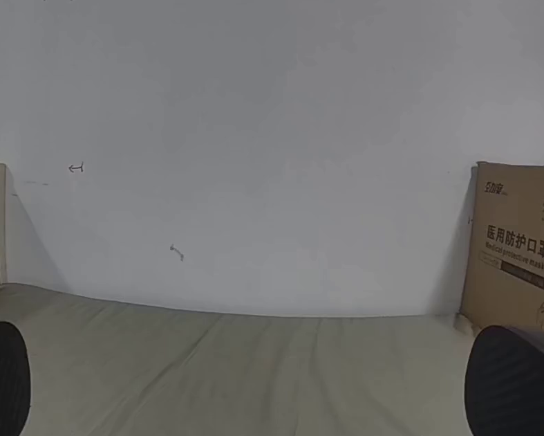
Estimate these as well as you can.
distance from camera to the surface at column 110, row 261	45.3 inches.
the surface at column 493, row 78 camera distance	44.4 inches.
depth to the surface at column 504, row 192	40.0 inches.
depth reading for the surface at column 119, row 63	41.6 inches.
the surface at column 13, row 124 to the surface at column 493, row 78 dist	62.8 inches.
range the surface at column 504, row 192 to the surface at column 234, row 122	32.1 inches.
